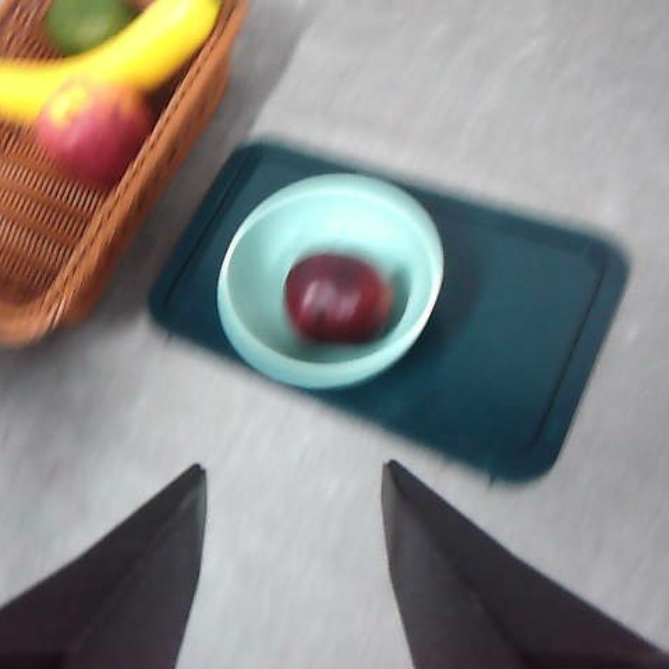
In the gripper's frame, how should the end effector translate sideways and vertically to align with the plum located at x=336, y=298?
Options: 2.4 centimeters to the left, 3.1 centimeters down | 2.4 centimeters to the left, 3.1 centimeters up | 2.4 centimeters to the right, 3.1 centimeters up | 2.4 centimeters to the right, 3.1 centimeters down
2.4 centimeters to the right, 3.1 centimeters down
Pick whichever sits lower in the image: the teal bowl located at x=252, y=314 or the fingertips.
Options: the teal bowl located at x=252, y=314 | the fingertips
the fingertips
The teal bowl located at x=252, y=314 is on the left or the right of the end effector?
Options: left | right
left
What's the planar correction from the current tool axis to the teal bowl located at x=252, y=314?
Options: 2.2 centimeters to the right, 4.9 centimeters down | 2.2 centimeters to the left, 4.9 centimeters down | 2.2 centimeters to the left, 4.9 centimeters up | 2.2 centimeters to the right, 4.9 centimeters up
2.2 centimeters to the left, 4.9 centimeters down
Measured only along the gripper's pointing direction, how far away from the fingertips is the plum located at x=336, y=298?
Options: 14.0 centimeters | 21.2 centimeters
21.2 centimeters
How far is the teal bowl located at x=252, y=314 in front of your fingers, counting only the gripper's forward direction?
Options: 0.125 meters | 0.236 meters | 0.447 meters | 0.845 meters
0.236 meters
